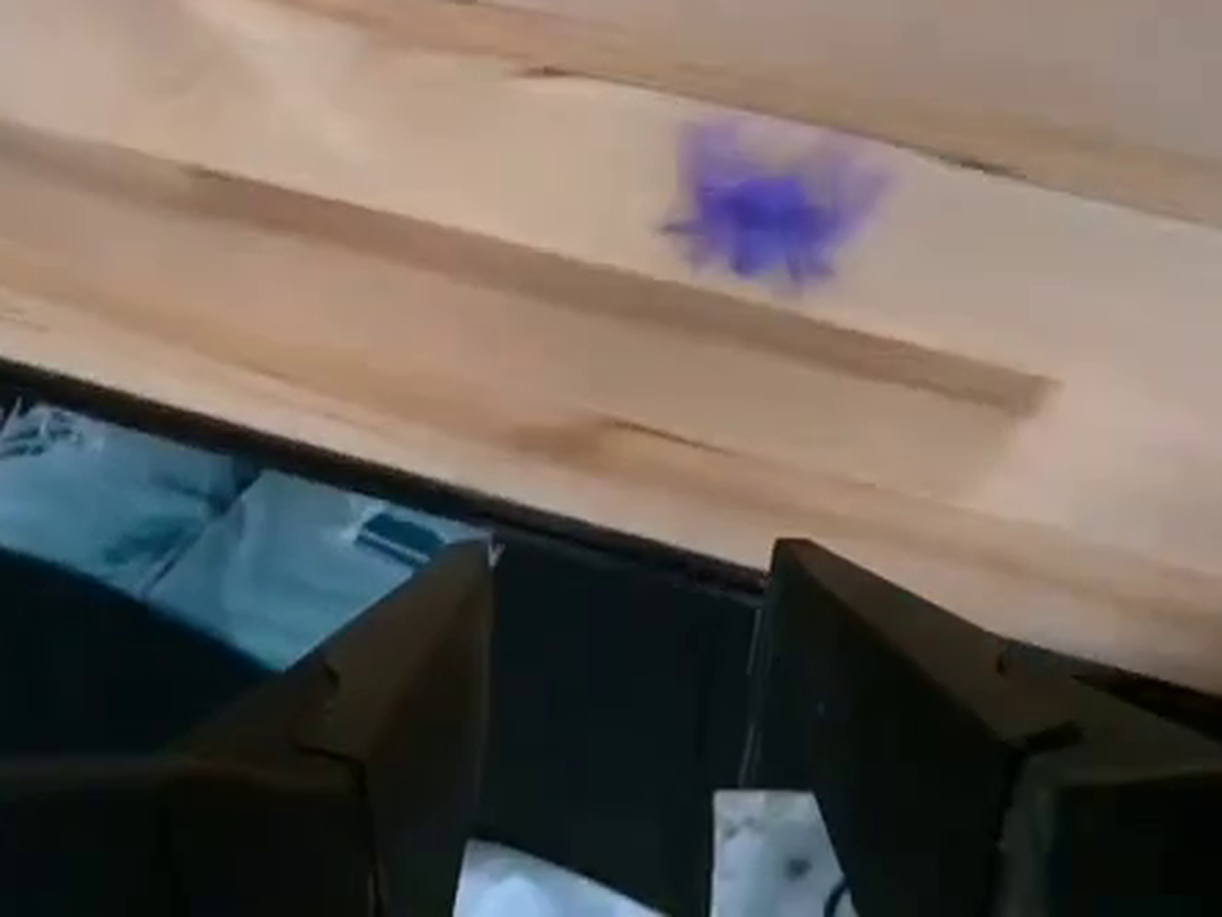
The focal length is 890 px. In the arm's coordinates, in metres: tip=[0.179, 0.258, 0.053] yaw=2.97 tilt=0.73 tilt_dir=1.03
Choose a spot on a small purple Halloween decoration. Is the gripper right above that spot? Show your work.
Small purple Halloween decoration: at (773, 204)
Spot straight below the gripper: (736, 266)
Gap right in the image ≈ 0.003 m
Gap up in the image ≈ 0.014 m
Image right, in the arm's axes = (cos(yaw), sin(yaw)) = (cos(2.97), sin(2.97)) = (-0.985, 0.171)
Image up, in the arm's axes = (-sin(yaw), cos(yaw)) = (-0.171, -0.985)
Move = gap right × image right + gap up × image up = 0.003 × (-0.985, 0.171) + 0.014 × (-0.171, -0.985) = (-0.005, -0.013) m
New position = tip + move = (0.179, 0.258) + (-0.005, -0.013) = (0.174, 0.245) m
Distance to move = √((-0.005)² + (-0.013)²) = 0.014 m
Lined up (within 0.02 m)? 0.014 < 0.02, so yes
